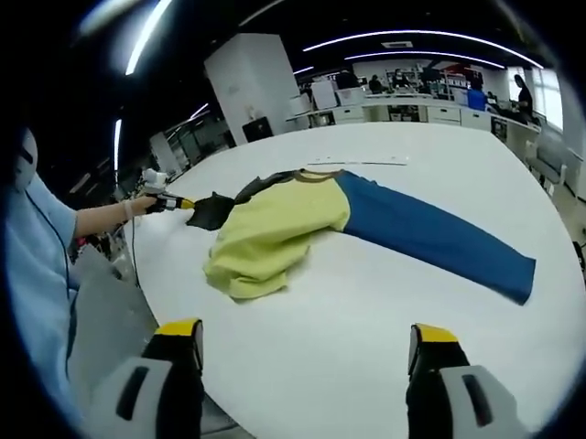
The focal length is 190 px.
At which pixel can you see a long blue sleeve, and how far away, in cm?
(439, 242), 21.4 cm

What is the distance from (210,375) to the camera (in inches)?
6.46

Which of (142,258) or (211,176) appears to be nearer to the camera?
(142,258)

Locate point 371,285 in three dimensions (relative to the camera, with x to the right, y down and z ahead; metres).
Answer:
(0.079, 0.059, 0.208)

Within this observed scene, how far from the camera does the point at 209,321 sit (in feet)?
0.750

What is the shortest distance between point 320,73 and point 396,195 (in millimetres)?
5912

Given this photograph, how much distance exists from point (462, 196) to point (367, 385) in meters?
0.348

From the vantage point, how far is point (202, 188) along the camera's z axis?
766mm

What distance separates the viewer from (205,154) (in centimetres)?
492.5

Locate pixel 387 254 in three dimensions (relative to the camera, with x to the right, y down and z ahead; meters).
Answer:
(0.111, 0.027, 0.234)

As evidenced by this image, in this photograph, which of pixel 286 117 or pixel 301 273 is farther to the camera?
pixel 286 117

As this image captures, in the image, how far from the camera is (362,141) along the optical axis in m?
0.637

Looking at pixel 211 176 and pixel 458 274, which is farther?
pixel 211 176

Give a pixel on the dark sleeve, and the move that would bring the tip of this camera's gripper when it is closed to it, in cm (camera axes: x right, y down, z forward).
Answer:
[220,208], offset (-22.8, -12.2, 34.6)

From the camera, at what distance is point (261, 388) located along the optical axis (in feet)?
0.481

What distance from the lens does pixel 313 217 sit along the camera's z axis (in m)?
0.304

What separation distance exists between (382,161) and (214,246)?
0.441 m

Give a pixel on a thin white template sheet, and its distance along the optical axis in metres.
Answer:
(357,156), 0.520 metres

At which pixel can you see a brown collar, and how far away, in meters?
(316, 176), 0.467 meters

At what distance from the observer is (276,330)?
19.8 cm

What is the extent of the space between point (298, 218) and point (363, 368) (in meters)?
0.231
